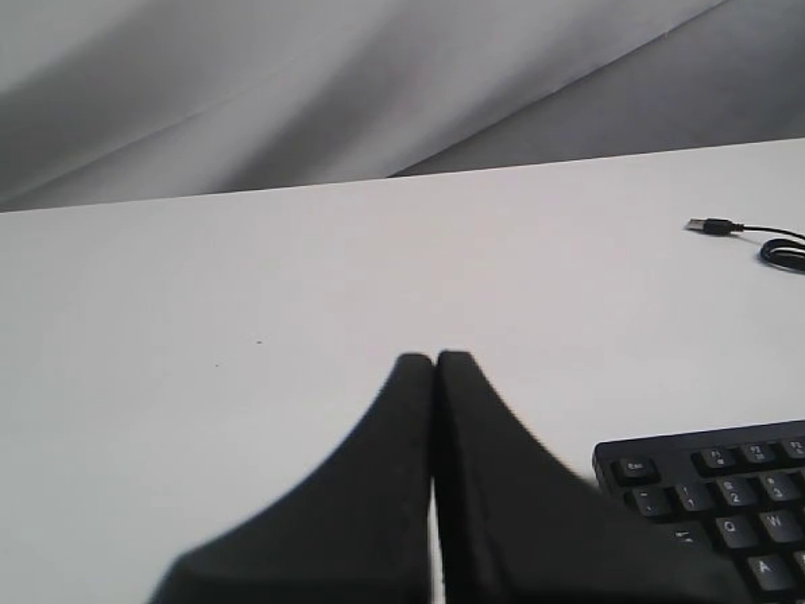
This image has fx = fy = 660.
The lateral correction needed for the keyboard at (769, 495) is to the right.
In the gripper's frame, the keyboard at (769, 495) sits relative to its pointing line, up or down, at 0.143 m down.
Projected onto the approach axis, the distance from the fingertips to the keyboard at (769, 495) comes to 0.149 m.
